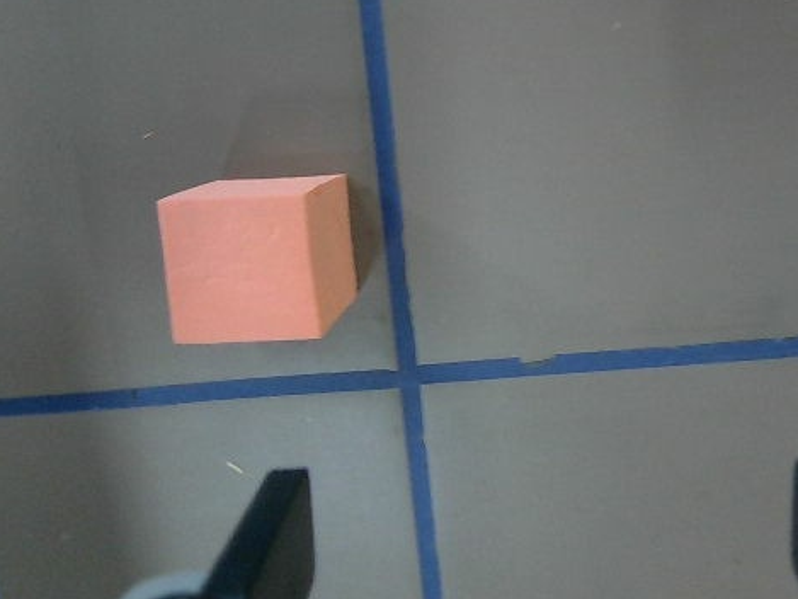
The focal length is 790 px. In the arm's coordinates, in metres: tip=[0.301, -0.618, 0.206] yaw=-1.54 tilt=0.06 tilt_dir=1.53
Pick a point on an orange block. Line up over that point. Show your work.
Orange block: pixel (259, 269)
Where the gripper would land: (545, 276)
Offset right in the image ≈ -0.113 m
Offset up in the image ≈ 0.015 m
Image right, in the arm's axes = (cos(yaw), sin(yaw)) = (cos(-1.54), sin(-1.54)) = (0.031, -1.000)
Image up, in the arm's axes = (-sin(yaw), cos(yaw)) = (1.000, 0.031)
Move = offset right × image right + offset up × image up = -0.113 × (0.031, -1.000) + 0.015 × (1.000, 0.031) = (0.011, 0.113) m
New position = tip + move = (0.301, -0.618) + (0.011, 0.113) = (0.312, -0.505) m
Distance to move = √(0.011² + 0.113²) = 0.114 m
Lined up before the move (within 0.02 m)? 0.114 ≥ 0.02, so no
